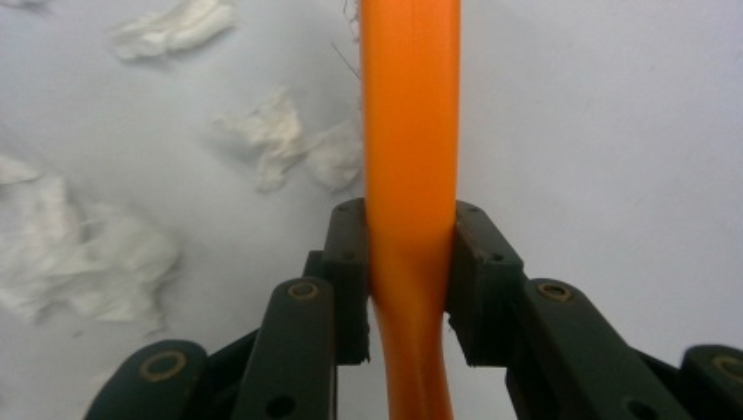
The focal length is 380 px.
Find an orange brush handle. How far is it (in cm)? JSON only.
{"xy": [409, 27], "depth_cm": 7.8}
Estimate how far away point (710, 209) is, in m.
0.185
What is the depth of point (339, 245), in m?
0.083
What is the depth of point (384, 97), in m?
0.082
